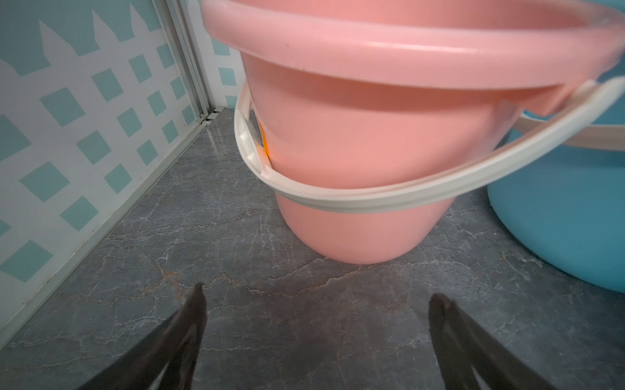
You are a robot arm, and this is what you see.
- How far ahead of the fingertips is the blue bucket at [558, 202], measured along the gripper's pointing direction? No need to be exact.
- around 0.09 m
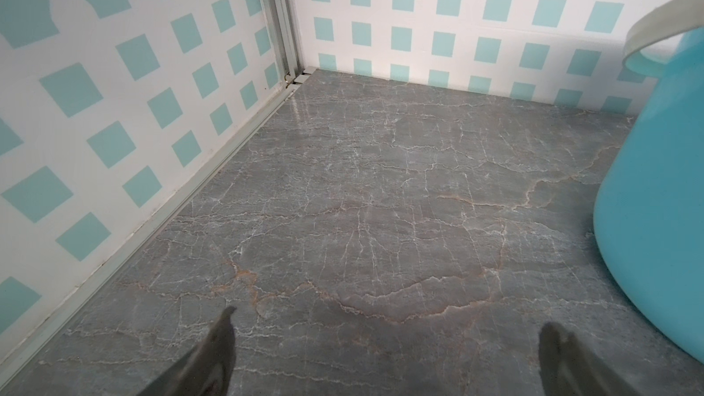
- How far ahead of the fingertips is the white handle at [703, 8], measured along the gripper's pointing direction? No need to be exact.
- around 0.07 m
